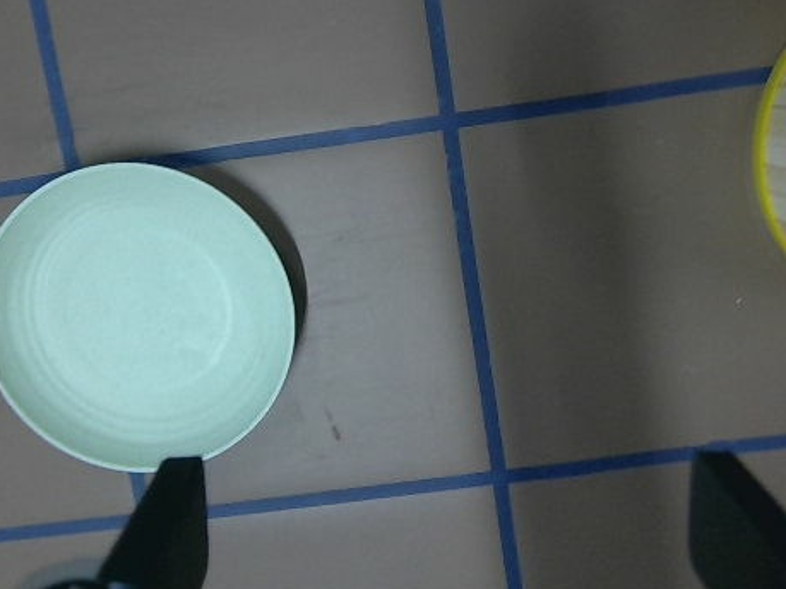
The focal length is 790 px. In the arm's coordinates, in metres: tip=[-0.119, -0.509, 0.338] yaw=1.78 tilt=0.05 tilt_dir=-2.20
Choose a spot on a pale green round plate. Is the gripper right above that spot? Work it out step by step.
Pale green round plate: pixel (134, 302)
Going straight down, the gripper lands at: (423, 236)
Gap right in the image: about -0.189 m
Gap up in the image: about -0.040 m
Image right, in the arm's axes = (cos(yaw), sin(yaw)) = (cos(1.78), sin(1.78)) = (-0.208, 0.978)
Image up, in the arm's axes = (-sin(yaw), cos(yaw)) = (-0.978, -0.208)
Move = gap right * image right + gap up * image up = -0.189 * (-0.208, 0.978) + (-0.040) * (-0.978, -0.208) = (0.078, -0.177) m
New position = tip + move = (-0.119, -0.509) + (0.078, -0.177) = (-0.041, -0.686) m
Distance to move = sqrt(0.078^2 + (-0.177)^2) = 0.193 m
Lined up (within 0.02 m)? 0.193 >= 0.02, so no
